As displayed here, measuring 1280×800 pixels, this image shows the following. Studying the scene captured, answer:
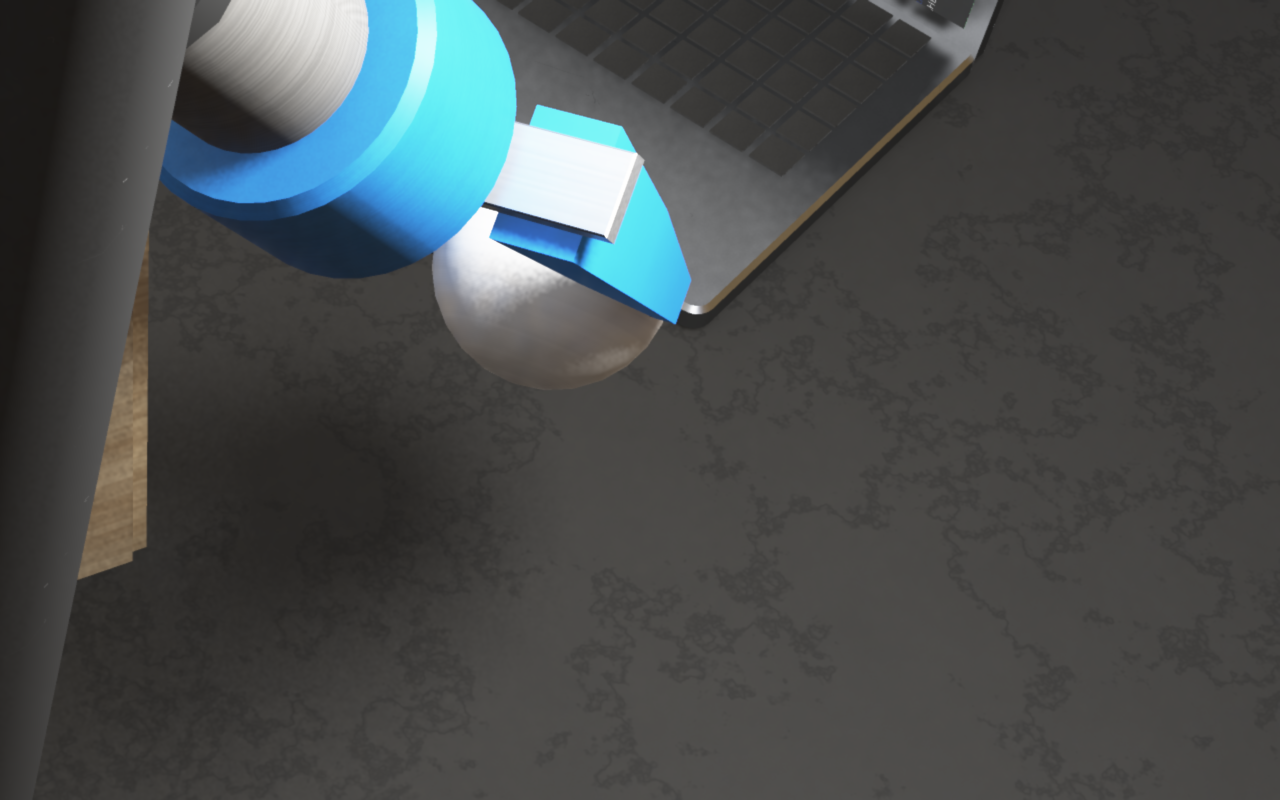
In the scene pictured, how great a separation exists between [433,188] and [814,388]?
1.317 feet

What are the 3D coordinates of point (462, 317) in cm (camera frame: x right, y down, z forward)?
(-4.8, -2.2, 69.7)

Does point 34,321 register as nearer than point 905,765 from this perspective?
Yes

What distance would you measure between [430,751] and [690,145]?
290 millimetres

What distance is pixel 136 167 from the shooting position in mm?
392

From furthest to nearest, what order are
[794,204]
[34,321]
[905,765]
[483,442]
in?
[794,204]
[483,442]
[905,765]
[34,321]

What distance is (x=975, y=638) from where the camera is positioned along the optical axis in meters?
0.890

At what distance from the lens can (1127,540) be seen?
92.8 cm

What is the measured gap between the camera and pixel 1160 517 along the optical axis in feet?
3.076

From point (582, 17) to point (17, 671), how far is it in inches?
25.18

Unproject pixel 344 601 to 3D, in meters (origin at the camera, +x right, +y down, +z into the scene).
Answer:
(-0.098, 0.067, 0.861)

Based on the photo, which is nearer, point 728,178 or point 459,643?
point 459,643

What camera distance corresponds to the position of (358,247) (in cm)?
57.5

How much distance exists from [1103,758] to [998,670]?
0.151ft

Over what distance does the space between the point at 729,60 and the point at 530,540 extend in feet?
0.820

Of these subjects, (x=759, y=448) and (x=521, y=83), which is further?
(x=521, y=83)

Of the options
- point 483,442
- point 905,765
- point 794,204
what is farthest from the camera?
point 794,204

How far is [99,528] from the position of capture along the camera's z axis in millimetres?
836

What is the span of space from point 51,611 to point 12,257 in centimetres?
8.8

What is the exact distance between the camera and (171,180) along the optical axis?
22.08 inches

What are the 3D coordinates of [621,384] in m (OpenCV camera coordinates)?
(-0.007, -0.006, 0.940)

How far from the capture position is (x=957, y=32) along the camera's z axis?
1067mm

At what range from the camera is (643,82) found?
1025mm
